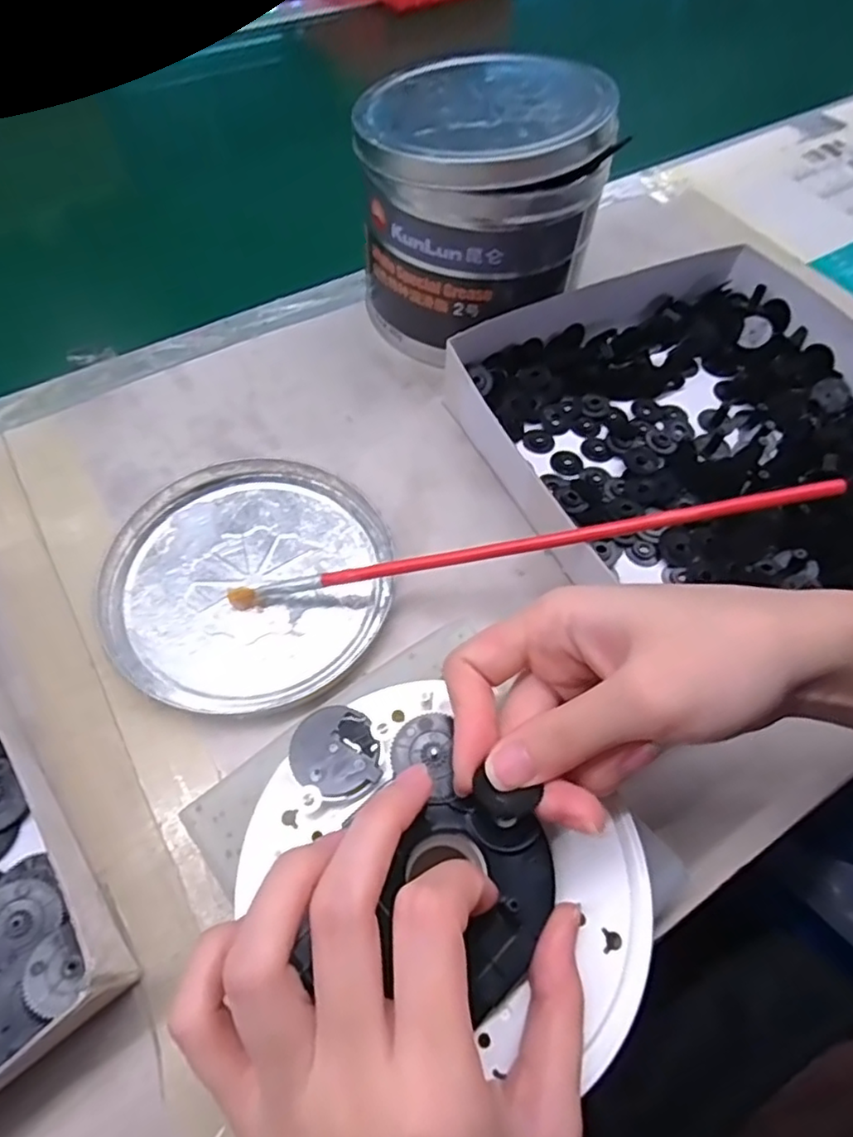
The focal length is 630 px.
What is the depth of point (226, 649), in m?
0.282
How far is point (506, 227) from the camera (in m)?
0.287
